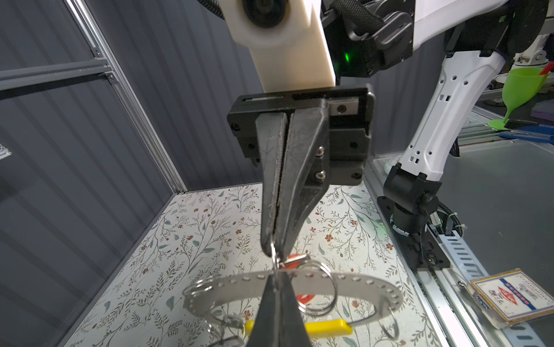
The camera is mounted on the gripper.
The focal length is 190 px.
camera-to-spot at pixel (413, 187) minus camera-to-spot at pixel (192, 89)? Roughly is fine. Roughly -11 inches.
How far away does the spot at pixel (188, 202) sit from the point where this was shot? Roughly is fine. About 28 inches.
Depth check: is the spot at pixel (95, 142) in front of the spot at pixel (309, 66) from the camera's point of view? Nope
